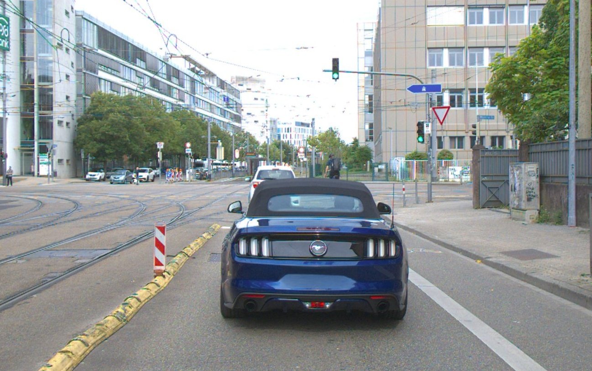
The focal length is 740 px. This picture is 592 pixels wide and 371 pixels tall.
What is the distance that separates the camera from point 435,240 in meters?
16.1

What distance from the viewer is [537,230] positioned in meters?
15.8

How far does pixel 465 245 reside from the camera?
46.4ft

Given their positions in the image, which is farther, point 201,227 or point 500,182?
point 500,182

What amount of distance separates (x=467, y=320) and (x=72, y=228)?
44.1ft

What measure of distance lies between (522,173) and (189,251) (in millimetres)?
9200

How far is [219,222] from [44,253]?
23.4ft

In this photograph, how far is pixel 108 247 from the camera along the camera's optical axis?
46.8 feet

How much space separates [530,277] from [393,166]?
69487 millimetres

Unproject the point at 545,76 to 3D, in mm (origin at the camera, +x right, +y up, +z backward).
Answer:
(8861, 3695, -25922)

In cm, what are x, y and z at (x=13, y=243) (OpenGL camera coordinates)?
(-572, -112, -1512)

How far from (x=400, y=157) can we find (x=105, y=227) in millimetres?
59678

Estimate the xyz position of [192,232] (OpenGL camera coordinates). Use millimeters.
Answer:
(-2378, -1040, -17145)

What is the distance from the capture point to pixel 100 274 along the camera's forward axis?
10.7m

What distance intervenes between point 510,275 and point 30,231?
479 inches

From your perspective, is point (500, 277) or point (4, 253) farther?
point (4, 253)

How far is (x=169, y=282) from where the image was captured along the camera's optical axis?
32.2 ft

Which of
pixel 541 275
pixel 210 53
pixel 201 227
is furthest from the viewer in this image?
pixel 210 53

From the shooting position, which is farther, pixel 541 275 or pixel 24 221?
pixel 24 221

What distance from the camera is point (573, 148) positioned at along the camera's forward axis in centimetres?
1588

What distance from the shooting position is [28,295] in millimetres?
9054

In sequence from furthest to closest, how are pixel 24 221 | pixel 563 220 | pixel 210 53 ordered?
pixel 210 53, pixel 24 221, pixel 563 220

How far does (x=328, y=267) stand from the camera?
6.48 metres
